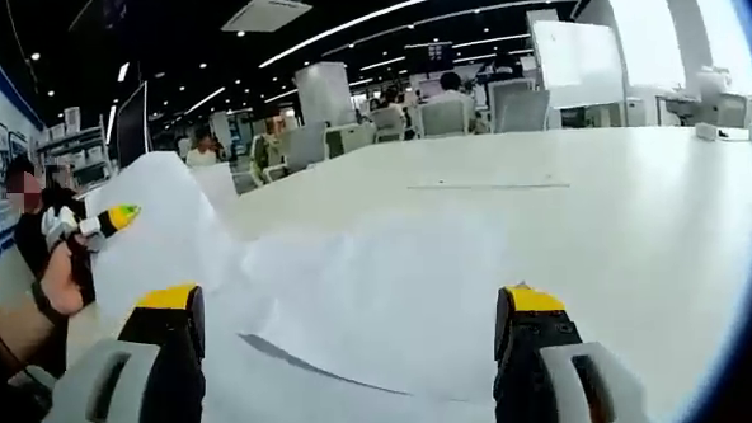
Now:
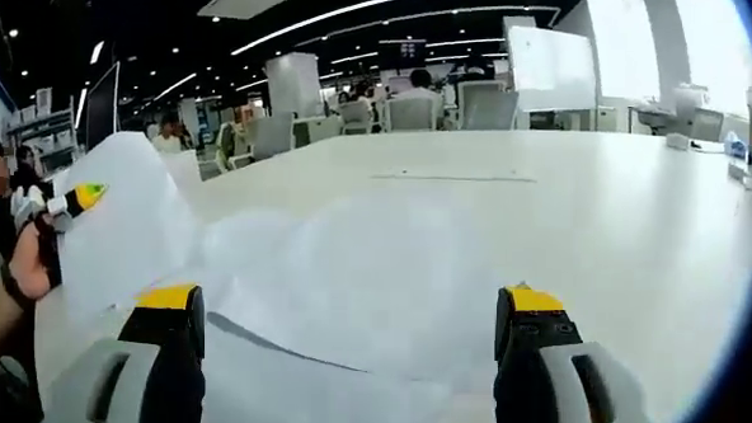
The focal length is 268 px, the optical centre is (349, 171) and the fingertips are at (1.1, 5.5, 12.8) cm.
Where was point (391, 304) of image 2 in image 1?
[428, 323]
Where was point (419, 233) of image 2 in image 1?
[456, 247]
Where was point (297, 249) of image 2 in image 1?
[332, 267]
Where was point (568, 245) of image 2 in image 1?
[602, 253]
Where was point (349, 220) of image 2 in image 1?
[387, 235]
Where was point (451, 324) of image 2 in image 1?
[486, 342]
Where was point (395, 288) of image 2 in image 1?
[432, 307]
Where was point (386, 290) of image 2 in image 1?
[423, 308]
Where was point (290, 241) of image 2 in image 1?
[325, 259]
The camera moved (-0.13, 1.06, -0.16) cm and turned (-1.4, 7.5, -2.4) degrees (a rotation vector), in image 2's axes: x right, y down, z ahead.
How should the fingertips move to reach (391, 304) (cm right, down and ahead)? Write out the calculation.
Match in image 1: (428, 323)
Lens distortion: too large to triangulate
Estimated depth ≈ 16.8 cm
Right of the camera ≈ 2.9 cm
Down from the camera ≈ 9.2 cm
From the fingertips = (right, down, depth) - fingertips = (2.9, 9.2, 16.8) - (1.1, 5.5, 12.8) = (1.8, 3.7, 4.0) cm
Would the fingertips close on that exact spot? no
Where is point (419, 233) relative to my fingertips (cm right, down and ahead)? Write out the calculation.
Match in image 1: (456, 247)
Lens distortion: small
Corrected for the turn = (456, 247) rotated by (1.4, -7.5, 2.4) degrees = (414, 241)
Disparity in y = 241 - 233 = 8 px, too small to triangulate
Estimated depth ≈ 26.3 cm
Right of the camera ≈ 7.2 cm
Down from the camera ≈ 6.3 cm
From the fingertips = (right, down, depth) - fingertips = (7.2, 6.3, 26.3) - (1.1, 5.5, 12.8) = (6.1, 0.8, 13.5) cm
Would the fingertips close on that exact spot? no
